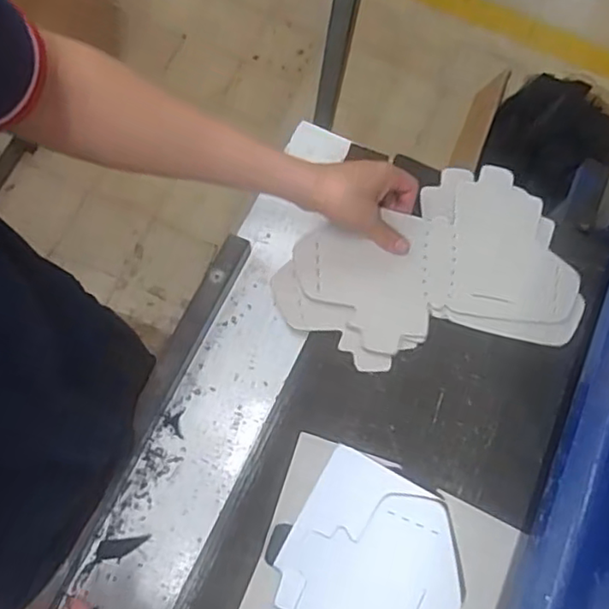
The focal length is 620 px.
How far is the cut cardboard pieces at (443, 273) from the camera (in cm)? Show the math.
Endpoints: (280, 312), (574, 269)
True span ≈ 30.8 cm
Span in the image = sqrt((574 - 280)^2 + (312 - 269)^2) = 297 px
Distance from the camera = focal length * true span / span in the image = 620 * 30.8 / 297 = 64.3 cm
